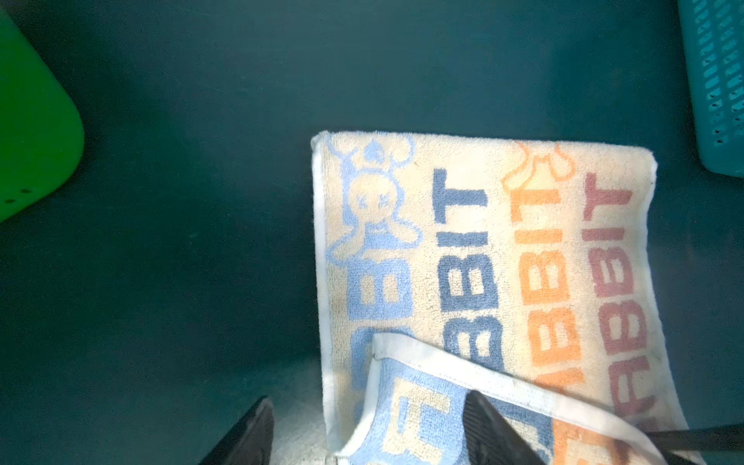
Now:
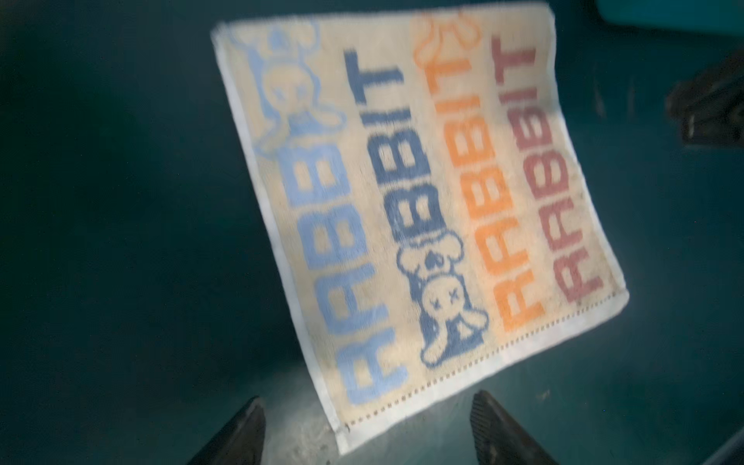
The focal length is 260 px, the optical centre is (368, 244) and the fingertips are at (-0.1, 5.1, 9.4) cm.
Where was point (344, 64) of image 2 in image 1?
[431, 181]
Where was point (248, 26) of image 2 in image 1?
[349, 136]
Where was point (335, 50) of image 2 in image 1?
[425, 167]
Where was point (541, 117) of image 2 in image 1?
[625, 263]
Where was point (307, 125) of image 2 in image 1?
[382, 237]
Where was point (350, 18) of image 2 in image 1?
[446, 139]
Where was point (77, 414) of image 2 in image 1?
out of view
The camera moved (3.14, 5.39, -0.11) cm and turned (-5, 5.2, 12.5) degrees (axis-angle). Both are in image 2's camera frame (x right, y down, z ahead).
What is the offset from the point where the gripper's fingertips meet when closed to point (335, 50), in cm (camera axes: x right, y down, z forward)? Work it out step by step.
Match in image 1: (425, 167)
Lens distortion: small, but non-square pixels can throw off triangulation
Depth ≈ 17.9 cm
Right of the camera ≈ -2.3 cm
Down from the camera ≈ -12.5 cm
Offset = (right, down, depth) − fingertips = (-2.3, -12.5, 17.9) − (-0.1, 5.1, 9.4) = (-2.2, -17.6, 8.5) cm
Between the fingers? no
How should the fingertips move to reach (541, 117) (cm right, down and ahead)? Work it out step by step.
Match in image 1: (625, 263)
Lens distortion: small, but non-square pixels can throw off triangulation
Depth ≈ 22.2 cm
Right of the camera ≈ 14.8 cm
Down from the camera ≈ -10.1 cm
Offset = (right, down, depth) − fingertips = (14.8, -10.1, 22.2) − (-0.1, 5.1, 9.4) = (14.9, -15.2, 12.8) cm
Between the fingers? no
